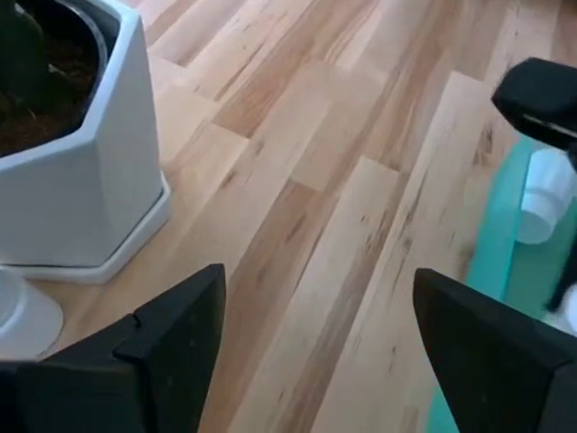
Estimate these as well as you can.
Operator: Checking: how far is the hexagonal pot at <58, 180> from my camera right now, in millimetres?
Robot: about 160 millimetres
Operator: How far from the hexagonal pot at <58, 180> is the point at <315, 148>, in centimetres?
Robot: about 21.0 centimetres
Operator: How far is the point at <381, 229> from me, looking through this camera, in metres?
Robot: about 0.298 metres
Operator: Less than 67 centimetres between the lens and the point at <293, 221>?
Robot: yes
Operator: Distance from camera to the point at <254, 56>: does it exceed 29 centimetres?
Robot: yes
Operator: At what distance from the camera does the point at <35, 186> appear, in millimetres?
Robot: about 158 millimetres
